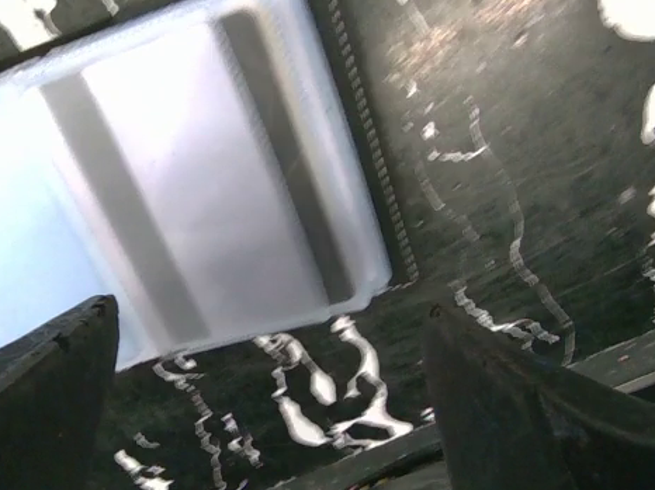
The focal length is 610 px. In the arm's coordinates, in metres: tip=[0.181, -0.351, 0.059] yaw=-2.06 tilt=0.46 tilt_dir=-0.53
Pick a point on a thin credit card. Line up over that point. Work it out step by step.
Thin credit card: at (137, 173)
Going straight down, the gripper lands at: (266, 265)
Offset right in the picture ≈ -0.035 m
Offset up in the picture ≈ 0.027 m
Picture right, in the arm's axes = (cos(yaw), sin(yaw)) = (cos(-2.06), sin(-2.06)) = (-0.470, -0.883)
Picture up, in the arm's axes = (-sin(yaw), cos(yaw)) = (0.883, -0.470)
Move = offset right × picture right + offset up × picture up = -0.035 × (-0.470, -0.883) + 0.027 × (0.883, -0.470) = (0.040, 0.018) m
Target = tip + move = (0.181, -0.351) + (0.040, 0.018) = (0.221, -0.333) m
Length of the move = √(0.040² + 0.018²) = 0.044 m
Lined up before the move (within 0.02 m)? 0.044 ≥ 0.02, so no
